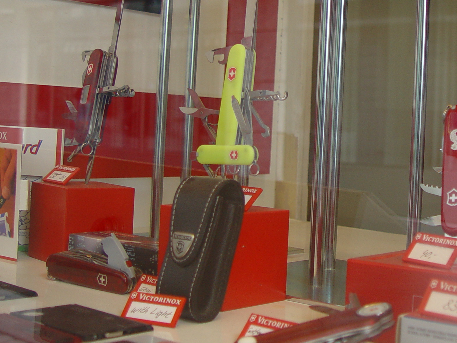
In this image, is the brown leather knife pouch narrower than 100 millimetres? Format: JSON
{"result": true}
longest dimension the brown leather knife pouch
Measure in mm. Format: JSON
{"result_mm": 97}
